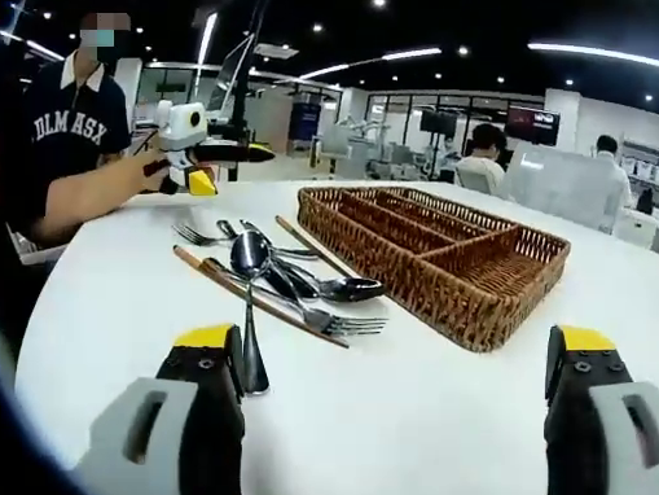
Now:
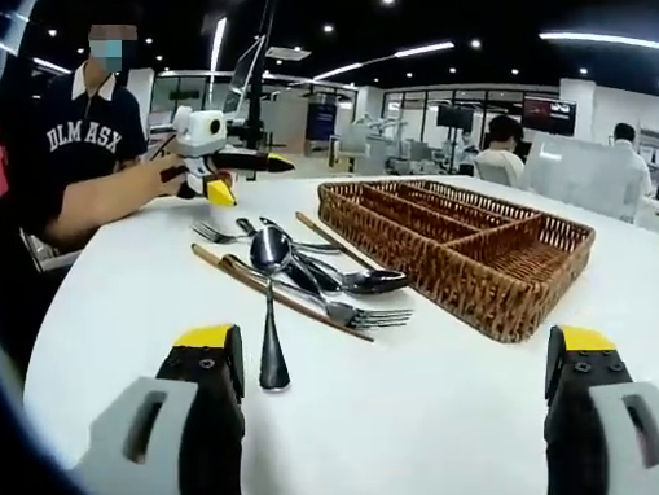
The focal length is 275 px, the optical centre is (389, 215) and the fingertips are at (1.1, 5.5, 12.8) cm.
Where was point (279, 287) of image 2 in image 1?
[258, 292]
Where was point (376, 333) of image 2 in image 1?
[351, 340]
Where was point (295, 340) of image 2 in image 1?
[274, 345]
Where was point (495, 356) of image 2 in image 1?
[469, 366]
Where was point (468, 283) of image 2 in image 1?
[441, 293]
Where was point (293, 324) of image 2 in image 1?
[271, 329]
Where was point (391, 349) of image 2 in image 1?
[366, 355]
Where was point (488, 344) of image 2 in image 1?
[461, 353]
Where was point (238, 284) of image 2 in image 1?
[219, 288]
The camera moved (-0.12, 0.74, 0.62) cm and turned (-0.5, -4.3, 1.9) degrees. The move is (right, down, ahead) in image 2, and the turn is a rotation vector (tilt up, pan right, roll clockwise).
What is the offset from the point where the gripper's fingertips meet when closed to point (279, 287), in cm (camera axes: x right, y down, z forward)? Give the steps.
Match in image 1: (258, 292)
Lens distortion: too large to triangulate
Depth ≈ 22.9 cm
Right of the camera ≈ -10.0 cm
Down from the camera ≈ 6.5 cm
Offset = (right, down, depth) - fingertips = (-10.0, 6.5, 22.9) - (1.1, 5.5, 12.8) = (-11.1, 1.0, 10.1) cm
Between the fingers? no
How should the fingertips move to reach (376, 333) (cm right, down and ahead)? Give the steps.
Match in image 1: (351, 340)
Lens distortion: small
With the camera's turn undone = (351, 340) rotated by (0.5, 4.3, -1.9) degrees = (376, 337)
Shift in y = 337 - 333 = 4 px, too small to triangulate
Depth ≈ 19.3 cm
Right of the camera ≈ -1.0 cm
Down from the camera ≈ 8.9 cm
Offset = (right, down, depth) - fingertips = (-1.0, 8.9, 19.3) - (1.1, 5.5, 12.8) = (-2.1, 3.4, 6.5) cm
Between the fingers? no
